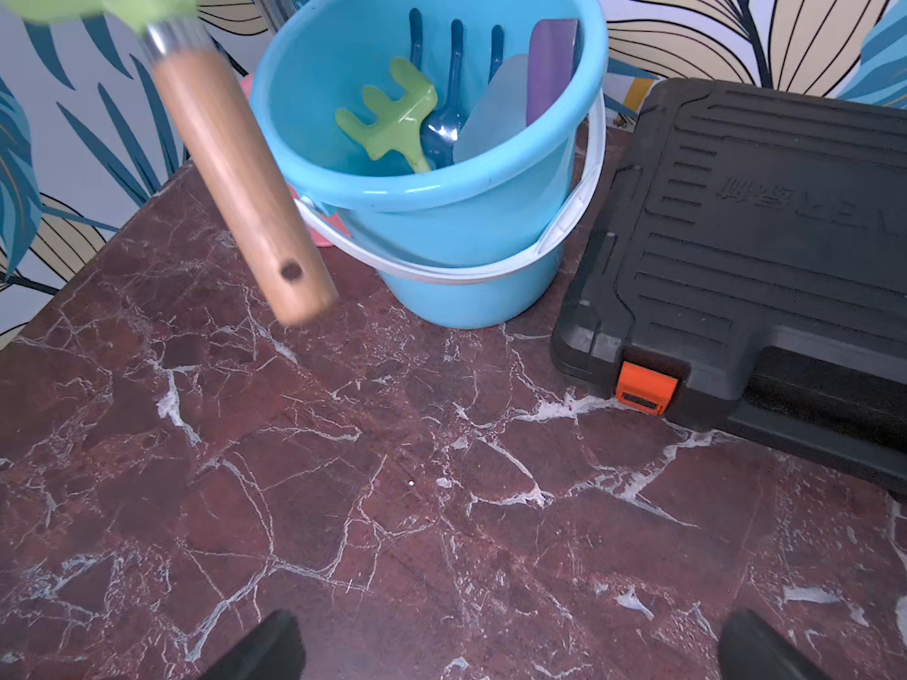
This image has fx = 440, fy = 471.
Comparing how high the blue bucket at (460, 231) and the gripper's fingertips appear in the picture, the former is higher.
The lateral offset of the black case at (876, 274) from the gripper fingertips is 24 cm right.
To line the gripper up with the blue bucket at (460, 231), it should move 3 cm left and 5 cm up.
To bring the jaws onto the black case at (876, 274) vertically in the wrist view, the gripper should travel 2 cm up.
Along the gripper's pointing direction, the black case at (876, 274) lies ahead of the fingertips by 22 cm.
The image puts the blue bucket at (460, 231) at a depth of 26 cm.
